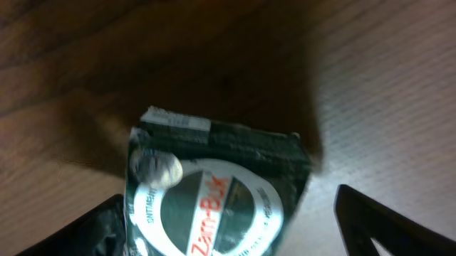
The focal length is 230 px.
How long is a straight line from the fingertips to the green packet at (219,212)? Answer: 1.2 cm.
